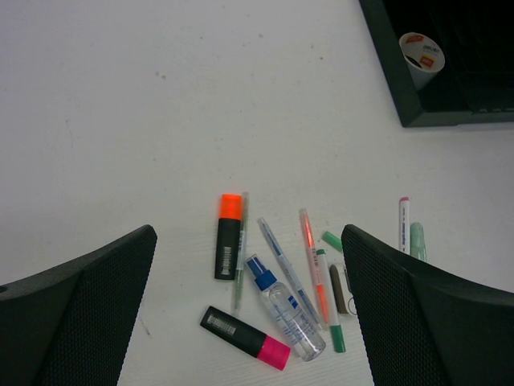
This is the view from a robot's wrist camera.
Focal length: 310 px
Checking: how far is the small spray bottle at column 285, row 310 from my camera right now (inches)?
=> 13.6 in
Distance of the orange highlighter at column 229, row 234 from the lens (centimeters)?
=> 37.3 cm
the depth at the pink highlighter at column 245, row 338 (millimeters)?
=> 337 mm
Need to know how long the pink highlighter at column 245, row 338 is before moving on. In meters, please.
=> 0.103 m
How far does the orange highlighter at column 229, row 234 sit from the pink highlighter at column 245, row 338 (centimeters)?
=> 11.6 cm
